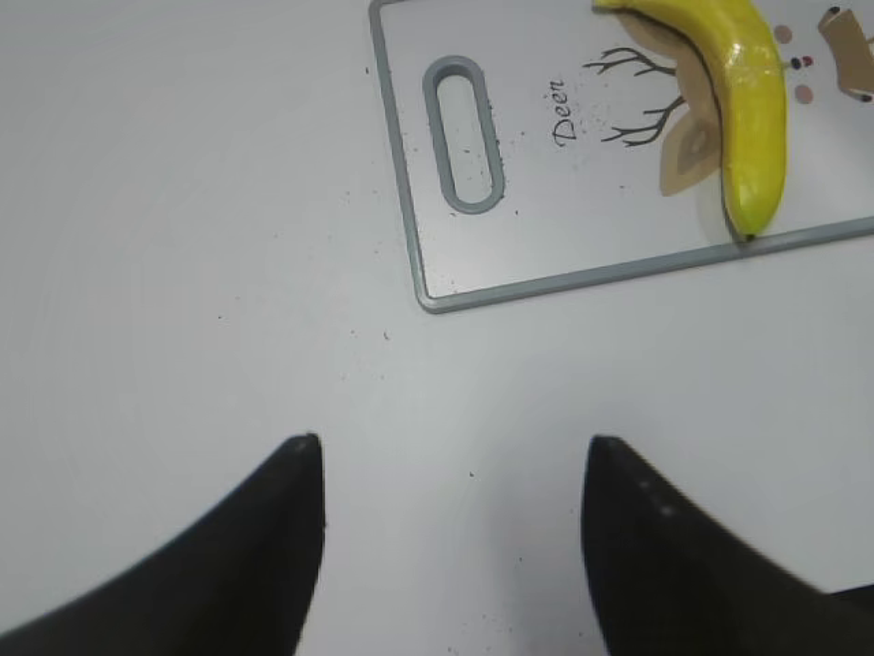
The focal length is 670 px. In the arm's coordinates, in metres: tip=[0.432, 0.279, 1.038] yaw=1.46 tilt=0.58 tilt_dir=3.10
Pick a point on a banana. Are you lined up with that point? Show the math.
Banana: at (732, 40)
Going straight down, the gripper lands at: (469, 469)
Gap right in the image ≈ 0.155 m
Gap up in the image ≈ 0.247 m
Image right, in the arm's axes = (cos(yaw), sin(yaw)) = (cos(1.46), sin(1.46)) = (0.111, 0.994)
Image up, in the arm's axes = (-sin(yaw), cos(yaw)) = (-0.994, 0.111)
Move = gap right × image right + gap up × image up = 0.155 × (0.111, 0.994) + 0.247 × (-0.994, 0.111) = (-0.228, 0.181) m
New position = tip + move = (0.432, 0.279) + (-0.228, 0.181) = (0.204, 0.460) m
Distance to move = √((-0.228)² + 0.181²) = 0.291 m
Lined up (within 0.02 m)? 0.291 ≥ 0.02, so no
